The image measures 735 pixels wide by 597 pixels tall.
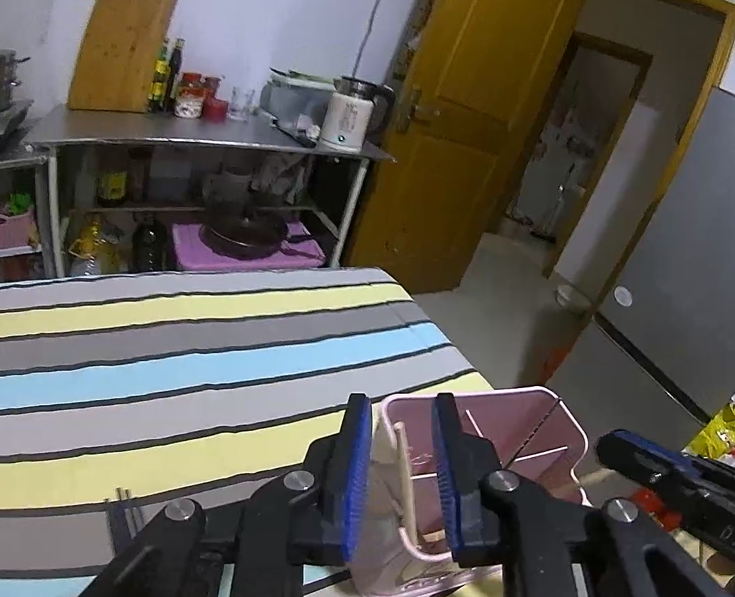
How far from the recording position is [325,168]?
1.566 m

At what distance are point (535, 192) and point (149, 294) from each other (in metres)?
3.699

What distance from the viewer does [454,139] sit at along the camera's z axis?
1519 millimetres

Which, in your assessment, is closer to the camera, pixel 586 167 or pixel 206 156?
pixel 206 156

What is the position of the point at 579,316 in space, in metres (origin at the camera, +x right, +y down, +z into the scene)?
(1.491, 0.128, 2.489)

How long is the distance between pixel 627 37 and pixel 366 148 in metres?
2.448

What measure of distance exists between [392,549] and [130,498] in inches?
8.10

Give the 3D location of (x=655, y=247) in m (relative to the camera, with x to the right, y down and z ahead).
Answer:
(0.764, -0.140, 0.838)

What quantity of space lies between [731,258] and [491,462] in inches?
41.11

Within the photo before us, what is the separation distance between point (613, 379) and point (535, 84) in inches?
54.52

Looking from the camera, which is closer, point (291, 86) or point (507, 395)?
point (507, 395)

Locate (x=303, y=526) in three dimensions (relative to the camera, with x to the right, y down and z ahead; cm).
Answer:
(-1.3, 4.4, 6.7)

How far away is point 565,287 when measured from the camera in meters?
2.682

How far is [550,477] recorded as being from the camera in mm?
254

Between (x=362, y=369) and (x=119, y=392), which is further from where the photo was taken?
(x=362, y=369)

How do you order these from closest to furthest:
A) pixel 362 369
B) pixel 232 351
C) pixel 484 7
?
pixel 232 351 < pixel 362 369 < pixel 484 7

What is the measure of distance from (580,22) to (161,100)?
305.0cm

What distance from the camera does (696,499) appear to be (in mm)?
100

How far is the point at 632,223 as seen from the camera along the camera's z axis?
2.290 meters

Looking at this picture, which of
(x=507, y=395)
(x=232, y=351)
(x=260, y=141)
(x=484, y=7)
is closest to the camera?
(x=507, y=395)

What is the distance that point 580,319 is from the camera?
245.7cm

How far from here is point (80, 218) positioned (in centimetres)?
110.7

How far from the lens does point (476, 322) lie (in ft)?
6.610
